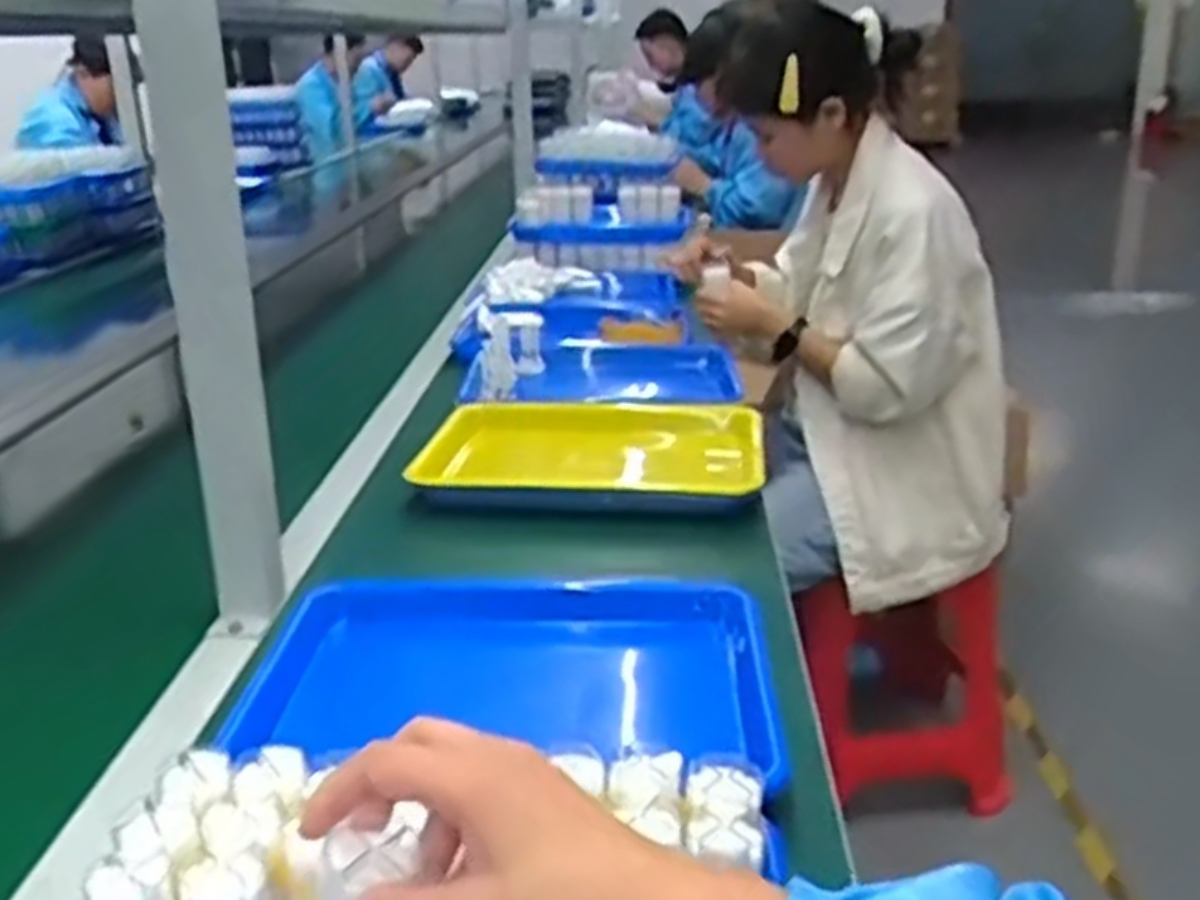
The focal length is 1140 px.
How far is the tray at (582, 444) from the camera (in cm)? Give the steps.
Opposite edges: (412, 458), (766, 469)
Physical span ≈ 36.0 cm
Span in pixels = √((766 - 412)² + (469 - 458)²) = 354 px
Distance = focal length · physical span / span in pixels = 1140 · 36.0 / 354 = 115.9 cm
